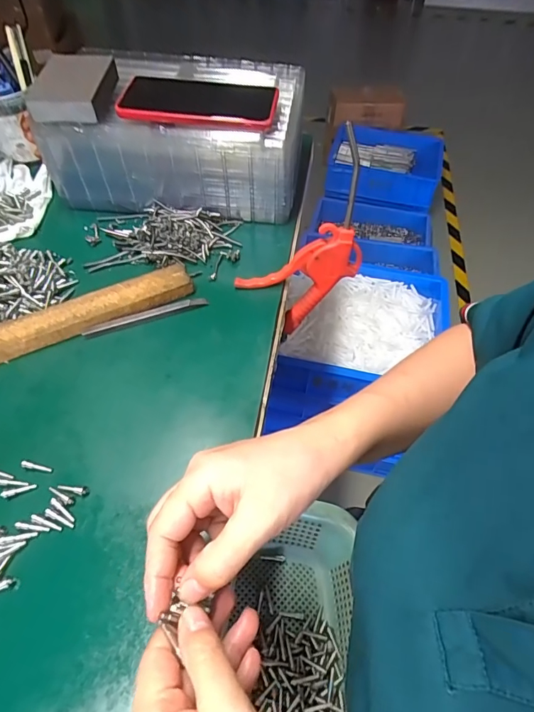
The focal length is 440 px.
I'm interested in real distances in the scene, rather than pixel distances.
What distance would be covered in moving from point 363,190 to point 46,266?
1262mm

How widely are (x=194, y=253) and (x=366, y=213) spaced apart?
1.195 metres

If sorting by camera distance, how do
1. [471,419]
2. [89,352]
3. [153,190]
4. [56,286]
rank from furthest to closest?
[153,190], [56,286], [89,352], [471,419]

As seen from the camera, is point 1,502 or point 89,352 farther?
point 89,352

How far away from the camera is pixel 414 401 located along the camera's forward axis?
30.3cm

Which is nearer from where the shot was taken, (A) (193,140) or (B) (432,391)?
(B) (432,391)

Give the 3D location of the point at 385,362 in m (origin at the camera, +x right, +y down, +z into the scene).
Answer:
(0.222, 0.011, 0.820)

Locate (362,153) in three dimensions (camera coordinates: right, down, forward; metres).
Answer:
(0.342, -0.724, 1.576)

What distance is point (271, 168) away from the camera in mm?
453

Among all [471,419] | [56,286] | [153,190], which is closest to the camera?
[471,419]

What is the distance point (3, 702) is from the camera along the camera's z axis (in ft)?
0.852

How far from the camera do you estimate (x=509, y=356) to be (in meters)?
0.254

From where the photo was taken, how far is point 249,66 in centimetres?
50.6

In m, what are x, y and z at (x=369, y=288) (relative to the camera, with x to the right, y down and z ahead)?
(0.216, -0.141, 0.926)

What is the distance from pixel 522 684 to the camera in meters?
0.150

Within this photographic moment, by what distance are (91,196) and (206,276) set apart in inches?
6.83

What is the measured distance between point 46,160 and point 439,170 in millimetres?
1638

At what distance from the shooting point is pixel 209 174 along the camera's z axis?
470 millimetres

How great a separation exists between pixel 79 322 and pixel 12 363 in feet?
0.227

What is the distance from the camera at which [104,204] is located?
514mm

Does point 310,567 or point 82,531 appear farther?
point 310,567

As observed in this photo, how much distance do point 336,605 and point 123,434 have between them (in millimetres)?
250

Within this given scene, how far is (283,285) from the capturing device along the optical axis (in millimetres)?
452
